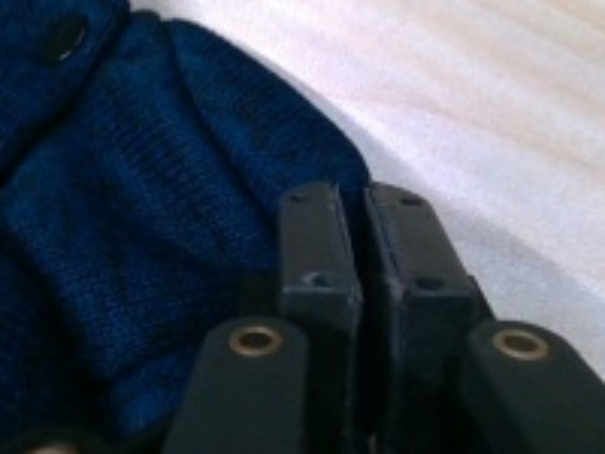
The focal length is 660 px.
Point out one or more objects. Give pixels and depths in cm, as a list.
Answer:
- dark snap (65, 37): 12.8 cm

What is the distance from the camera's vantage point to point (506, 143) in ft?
0.411

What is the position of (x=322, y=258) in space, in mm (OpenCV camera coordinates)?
(2, 4, 81)

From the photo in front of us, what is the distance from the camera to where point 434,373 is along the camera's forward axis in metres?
0.076

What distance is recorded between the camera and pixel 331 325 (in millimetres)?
75

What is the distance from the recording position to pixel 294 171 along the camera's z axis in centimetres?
10.6

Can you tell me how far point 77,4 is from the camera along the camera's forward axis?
0.134 m

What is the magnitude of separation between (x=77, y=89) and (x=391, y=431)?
0.281ft

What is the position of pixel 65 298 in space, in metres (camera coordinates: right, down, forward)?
(-0.035, 0.010, 0.096)

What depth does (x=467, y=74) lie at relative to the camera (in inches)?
5.17

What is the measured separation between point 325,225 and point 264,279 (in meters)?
0.011

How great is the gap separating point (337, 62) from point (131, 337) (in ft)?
0.238

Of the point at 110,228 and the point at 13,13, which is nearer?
the point at 110,228

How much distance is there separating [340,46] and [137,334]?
0.246 feet

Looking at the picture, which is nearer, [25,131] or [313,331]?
[313,331]

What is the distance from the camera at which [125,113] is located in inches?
4.54

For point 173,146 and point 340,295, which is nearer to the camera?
point 340,295

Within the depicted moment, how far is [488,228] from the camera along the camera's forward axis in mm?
121
